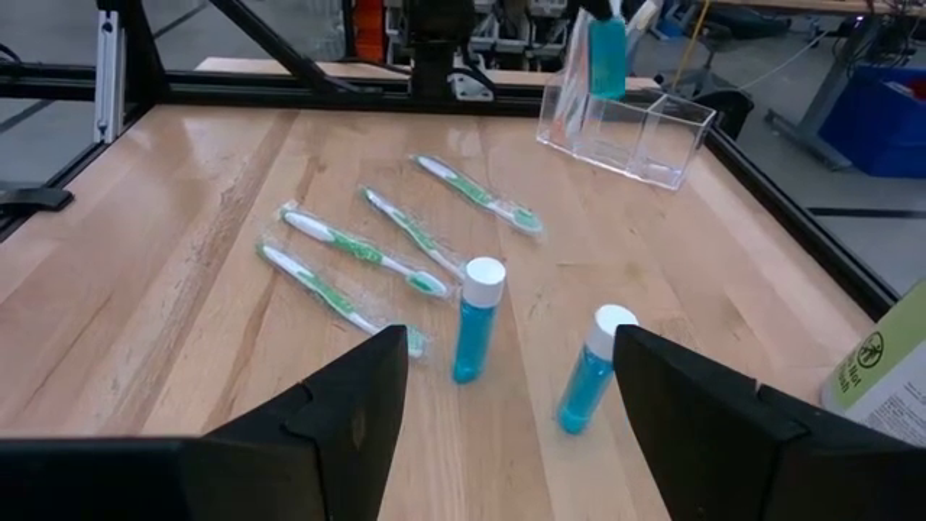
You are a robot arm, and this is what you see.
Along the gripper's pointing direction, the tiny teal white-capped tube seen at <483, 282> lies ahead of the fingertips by 14.0 centimetres.
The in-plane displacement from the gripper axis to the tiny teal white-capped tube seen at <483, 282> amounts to 0.1 centimetres to the left and 4.5 centimetres down.
